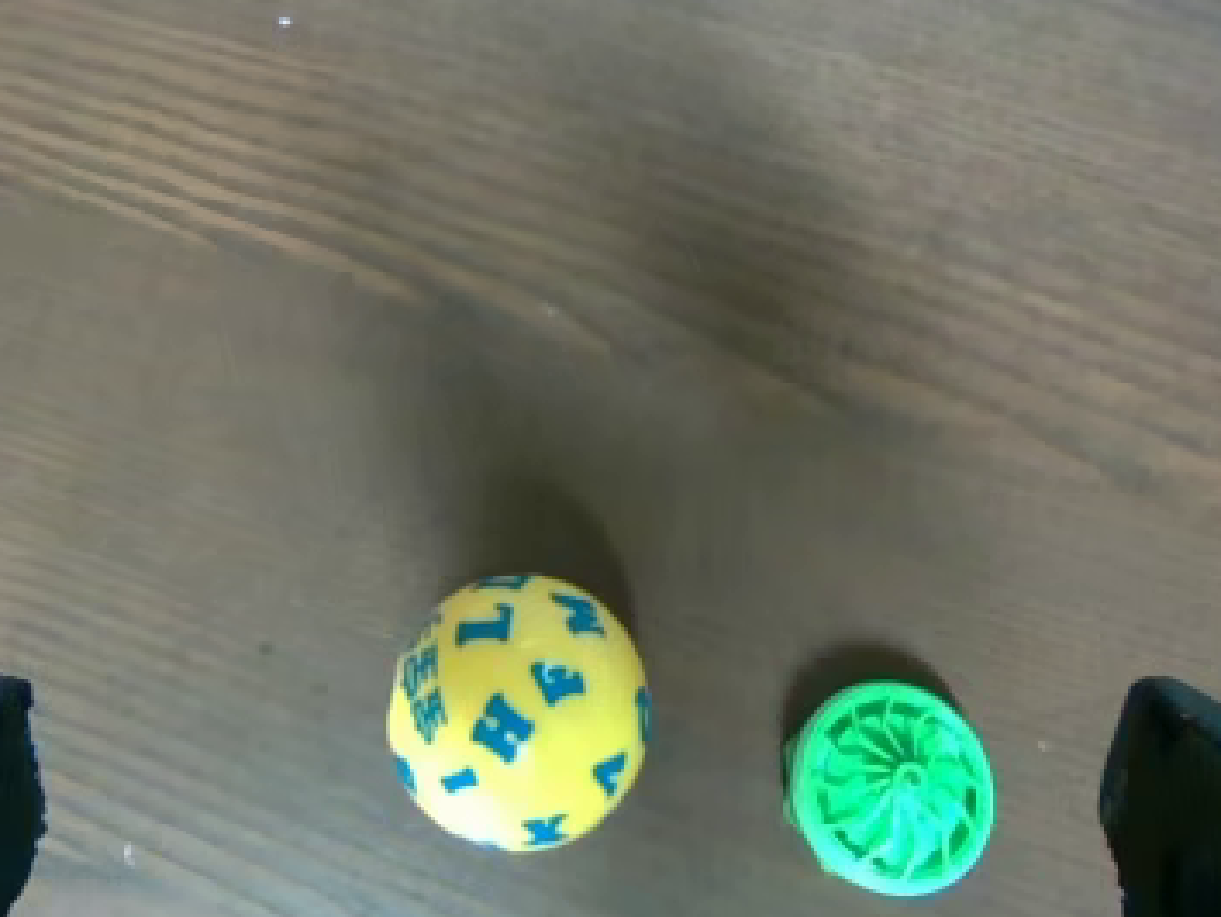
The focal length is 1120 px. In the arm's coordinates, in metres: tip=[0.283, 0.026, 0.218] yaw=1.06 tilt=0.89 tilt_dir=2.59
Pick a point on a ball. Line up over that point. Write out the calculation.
Ball: pixel (522, 687)
Where the gripper would land: (508, 814)
Offset right in the picture ≈ 0.001 m
Offset up in the picture ≈ 0.026 m
Picture right, in the arm's axes = (cos(yaw), sin(yaw)) = (cos(1.06), sin(1.06)) = (0.489, 0.872)
Picture up, in the arm's axes = (-sin(yaw), cos(yaw)) = (-0.872, 0.489)
Move = offset right × picture right + offset up × picture up = 0.001 × (0.489, 0.872) + 0.026 × (-0.872, 0.489) = (-0.022, 0.014) m
Goal = tip + move = (0.283, 0.026) + (-0.022, 0.014) = (0.261, 0.040) m
Length of the move = √((-0.022)² + 0.014²) = 0.026 m
Lined up before the move (within 0.02 m)? 0.026 ≥ 0.02, so no
